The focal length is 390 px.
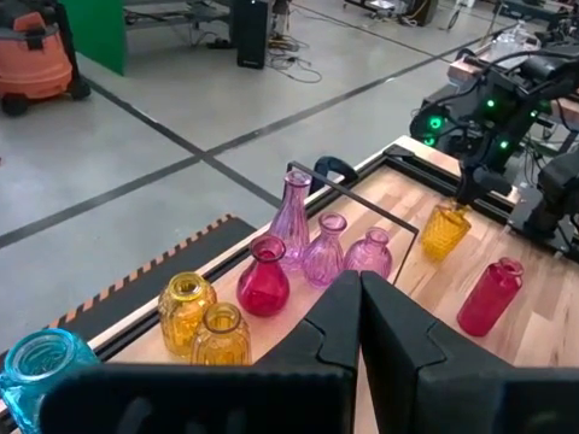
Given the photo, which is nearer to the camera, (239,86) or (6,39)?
(6,39)

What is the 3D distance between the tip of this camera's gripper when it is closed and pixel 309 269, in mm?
428

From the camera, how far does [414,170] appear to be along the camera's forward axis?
0.895 m

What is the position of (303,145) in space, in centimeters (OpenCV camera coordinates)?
(9.8, -48.5, 264.8)

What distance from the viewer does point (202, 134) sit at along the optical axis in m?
2.588

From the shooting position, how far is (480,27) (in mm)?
5581

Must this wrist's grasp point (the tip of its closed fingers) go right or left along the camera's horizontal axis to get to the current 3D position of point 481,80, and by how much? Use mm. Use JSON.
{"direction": "right", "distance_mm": 260}

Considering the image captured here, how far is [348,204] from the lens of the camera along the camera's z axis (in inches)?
31.02

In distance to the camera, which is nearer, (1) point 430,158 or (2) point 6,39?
(1) point 430,158

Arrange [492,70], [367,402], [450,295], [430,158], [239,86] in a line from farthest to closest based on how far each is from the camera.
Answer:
[239,86], [430,158], [450,295], [492,70], [367,402]

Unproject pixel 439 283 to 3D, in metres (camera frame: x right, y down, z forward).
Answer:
(0.257, 0.114, 0.645)

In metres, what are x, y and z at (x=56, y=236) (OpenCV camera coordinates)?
(-1.005, 0.086, 1.783)

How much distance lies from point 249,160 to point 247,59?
60.86 inches

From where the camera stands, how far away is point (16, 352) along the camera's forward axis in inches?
12.25

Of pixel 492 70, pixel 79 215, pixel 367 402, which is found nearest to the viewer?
pixel 367 402

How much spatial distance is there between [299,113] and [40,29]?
5.448 feet

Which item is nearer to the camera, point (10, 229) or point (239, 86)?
point (10, 229)

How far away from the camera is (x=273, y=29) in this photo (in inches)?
160.79

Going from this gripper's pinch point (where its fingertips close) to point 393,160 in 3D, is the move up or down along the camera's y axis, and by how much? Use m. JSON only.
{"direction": "up", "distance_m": 0.154}

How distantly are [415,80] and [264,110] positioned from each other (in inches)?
73.06

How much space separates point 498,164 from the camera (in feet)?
1.946

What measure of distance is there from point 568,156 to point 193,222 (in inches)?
63.47

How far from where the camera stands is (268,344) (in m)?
0.480

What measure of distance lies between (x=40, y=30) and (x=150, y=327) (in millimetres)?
2595

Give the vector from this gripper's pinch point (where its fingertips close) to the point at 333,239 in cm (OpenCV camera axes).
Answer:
(3.7, 0.9, 39.8)

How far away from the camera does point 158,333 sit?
0.476m

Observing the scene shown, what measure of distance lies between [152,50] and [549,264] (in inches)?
144.14
